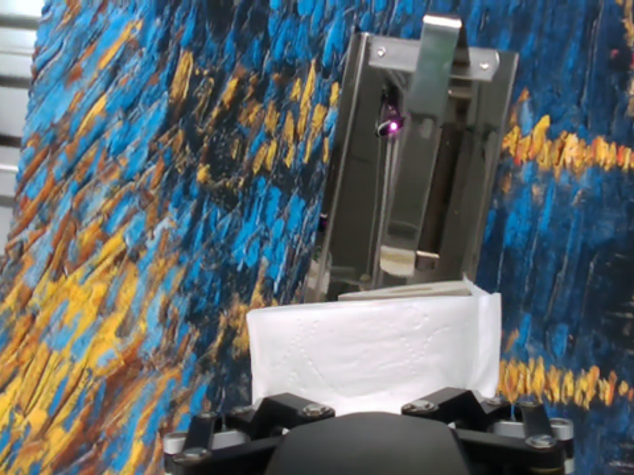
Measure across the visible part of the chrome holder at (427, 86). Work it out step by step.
Actual size ≈ 10.2 cm
Opposite edges: (332, 150), (493, 179)
Size in pixels = √((493 - 332)² + (179 - 150)²) = 164 px
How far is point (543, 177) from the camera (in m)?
0.365
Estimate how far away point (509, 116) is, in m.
0.367
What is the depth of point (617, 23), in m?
0.362
